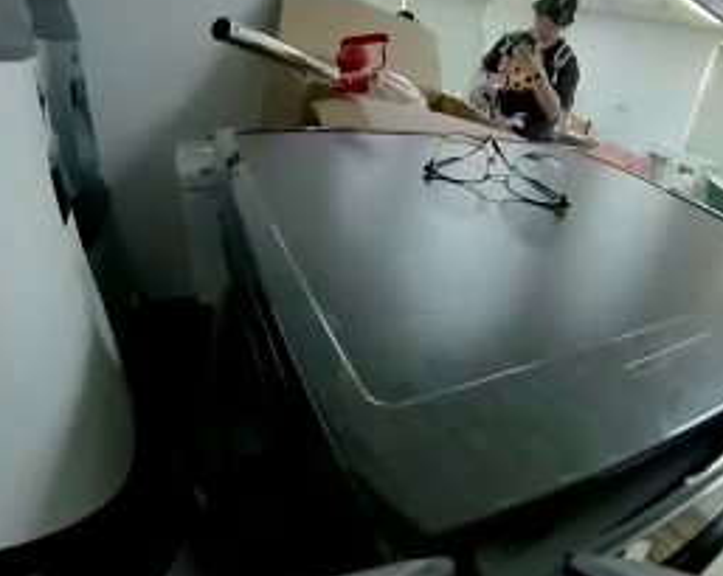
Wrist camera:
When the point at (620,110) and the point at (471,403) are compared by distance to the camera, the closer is the point at (471,403).
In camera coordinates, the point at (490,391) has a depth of 6.0 inches.
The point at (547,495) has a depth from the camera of 4.5 inches.
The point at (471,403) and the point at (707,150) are 272.6 inches apart.
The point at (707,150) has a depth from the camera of 184.4 inches.
